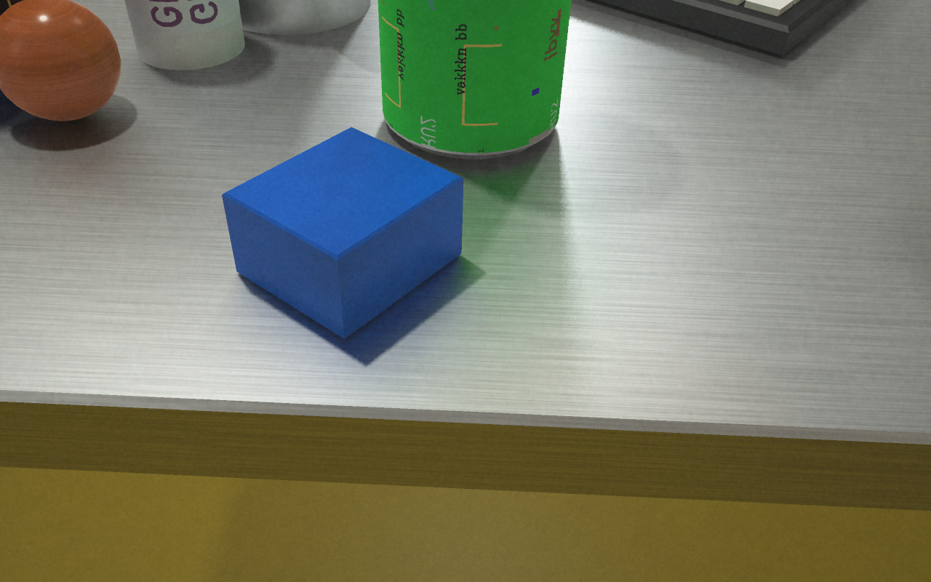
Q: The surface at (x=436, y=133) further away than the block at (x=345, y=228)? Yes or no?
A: Yes.
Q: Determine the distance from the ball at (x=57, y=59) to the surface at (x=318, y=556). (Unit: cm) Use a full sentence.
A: A straight line from the ball at (x=57, y=59) to the surface at (x=318, y=556) would be 93.5 cm long.
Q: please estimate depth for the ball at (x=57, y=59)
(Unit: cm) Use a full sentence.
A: The camera depth at the ball at (x=57, y=59) is 27.9 cm.
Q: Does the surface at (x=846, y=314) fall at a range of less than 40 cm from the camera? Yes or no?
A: Yes.
